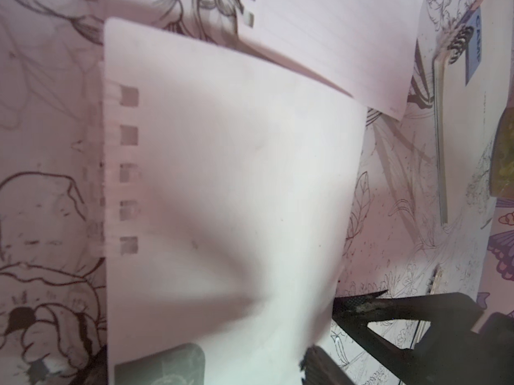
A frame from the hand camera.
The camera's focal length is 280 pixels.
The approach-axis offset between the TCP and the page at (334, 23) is 9.9 centimeters.
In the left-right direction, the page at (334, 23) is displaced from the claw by 5.9 centimeters right.
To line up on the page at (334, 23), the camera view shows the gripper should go up.
